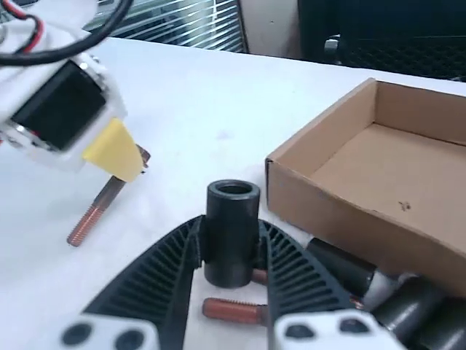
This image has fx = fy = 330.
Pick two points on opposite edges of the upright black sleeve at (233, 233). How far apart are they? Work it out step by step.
Real size ~ 2.0 cm
Opposite edges: (206, 232), (258, 235)
Size in the image = sqrt((258 - 206)**2 + (235 - 232)**2) = 52 px
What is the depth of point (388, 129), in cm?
29.6
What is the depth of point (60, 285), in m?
0.20
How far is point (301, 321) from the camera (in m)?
0.08
